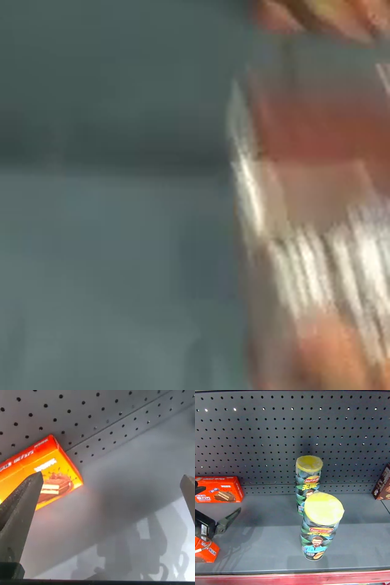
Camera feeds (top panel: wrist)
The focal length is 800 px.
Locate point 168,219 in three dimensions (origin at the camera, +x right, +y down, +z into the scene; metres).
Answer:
(-0.013, 0.012, 0.395)

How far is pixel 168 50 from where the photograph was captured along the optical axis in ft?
1.521

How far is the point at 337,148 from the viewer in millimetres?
227

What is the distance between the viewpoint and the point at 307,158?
0.225m

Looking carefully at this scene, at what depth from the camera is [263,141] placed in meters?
0.228

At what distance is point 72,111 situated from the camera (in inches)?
17.23

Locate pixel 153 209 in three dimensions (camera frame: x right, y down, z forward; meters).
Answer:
(-0.020, 0.008, 0.399)

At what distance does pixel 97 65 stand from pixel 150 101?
0.141 feet

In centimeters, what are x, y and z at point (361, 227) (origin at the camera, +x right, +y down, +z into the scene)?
(5.0, 1.0, 23.8)

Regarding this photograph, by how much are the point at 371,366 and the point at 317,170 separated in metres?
0.127

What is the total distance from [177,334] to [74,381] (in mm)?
49

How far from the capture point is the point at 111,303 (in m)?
0.370

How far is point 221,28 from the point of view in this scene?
0.474 m

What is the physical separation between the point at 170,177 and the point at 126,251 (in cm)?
4.8

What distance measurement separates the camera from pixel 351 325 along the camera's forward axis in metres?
0.291

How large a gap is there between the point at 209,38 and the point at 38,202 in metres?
0.145

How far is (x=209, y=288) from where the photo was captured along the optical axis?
372mm
